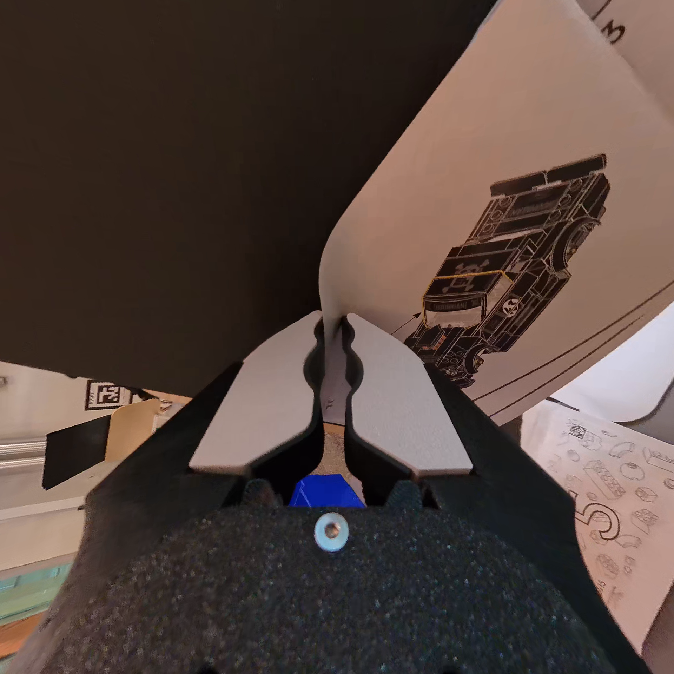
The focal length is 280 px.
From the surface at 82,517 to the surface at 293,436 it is 566.3 cm.
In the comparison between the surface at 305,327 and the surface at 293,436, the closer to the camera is the surface at 293,436.
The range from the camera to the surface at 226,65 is 9.4 cm.
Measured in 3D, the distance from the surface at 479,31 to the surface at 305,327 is 13.5 cm.
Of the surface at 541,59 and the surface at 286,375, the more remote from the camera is the surface at 541,59.
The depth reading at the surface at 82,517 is 384.7 cm.
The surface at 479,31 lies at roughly 11.1 cm from the camera.
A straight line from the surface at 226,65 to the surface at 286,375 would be 10.4 cm long.
